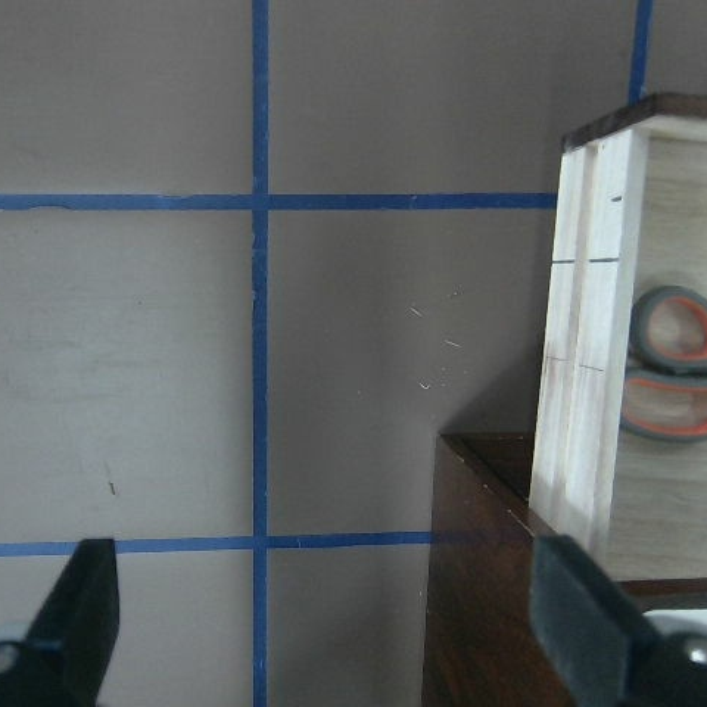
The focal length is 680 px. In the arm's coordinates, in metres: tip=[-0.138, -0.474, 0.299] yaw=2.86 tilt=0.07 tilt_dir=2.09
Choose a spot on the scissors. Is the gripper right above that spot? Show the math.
Scissors: at (681, 396)
Going straight down, the gripper lands at: (264, 373)
Offset right in the picture ≈ 0.226 m
Offset up in the picture ≈ 0.000 m
Picture right, in the arm's axes = (cos(yaw), sin(yaw)) = (cos(2.86), sin(2.86)) = (-0.961, 0.278)
Picture up, in the arm's axes = (-sin(yaw), cos(yaw)) = (-0.278, -0.961)
Move = offset right × picture right + offset up × picture up = 0.226 × (-0.961, 0.278) + 0.000 × (-0.278, -0.961) = (-0.217, 0.063) m
New position = tip + move = (-0.138, -0.474) + (-0.217, 0.063) = (-0.355, -0.411) m
Distance to move = √((-0.217)² + 0.063²) = 0.226 m
Lined up (within 0.02 m)? 0.226 ≥ 0.02, so no
